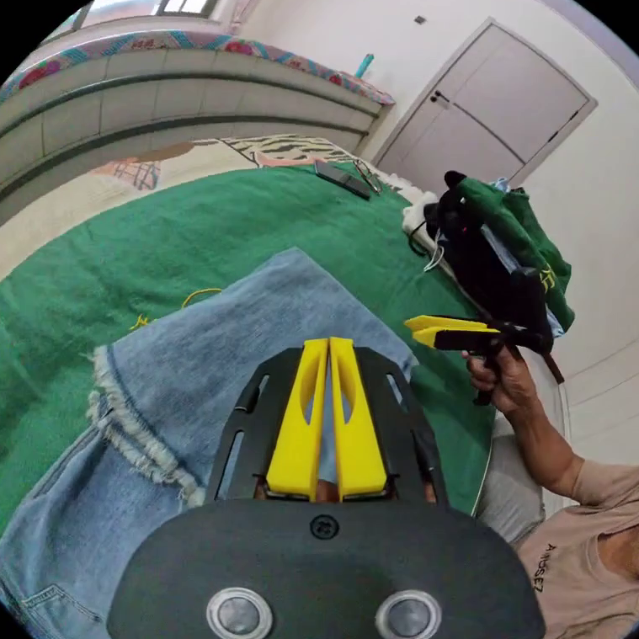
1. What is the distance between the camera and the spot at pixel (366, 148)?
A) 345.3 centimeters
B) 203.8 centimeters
B) 203.8 centimeters
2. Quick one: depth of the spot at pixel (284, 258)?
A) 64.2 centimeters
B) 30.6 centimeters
B) 30.6 centimeters
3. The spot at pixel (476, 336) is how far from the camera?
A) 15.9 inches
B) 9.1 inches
B) 9.1 inches
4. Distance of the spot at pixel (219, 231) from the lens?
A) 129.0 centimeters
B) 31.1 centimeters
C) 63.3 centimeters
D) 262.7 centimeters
B) 31.1 centimeters
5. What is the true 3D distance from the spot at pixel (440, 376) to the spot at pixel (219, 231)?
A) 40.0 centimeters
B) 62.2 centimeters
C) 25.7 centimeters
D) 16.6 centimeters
A) 40.0 centimeters
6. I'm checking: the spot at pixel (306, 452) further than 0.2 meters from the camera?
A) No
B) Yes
A) No
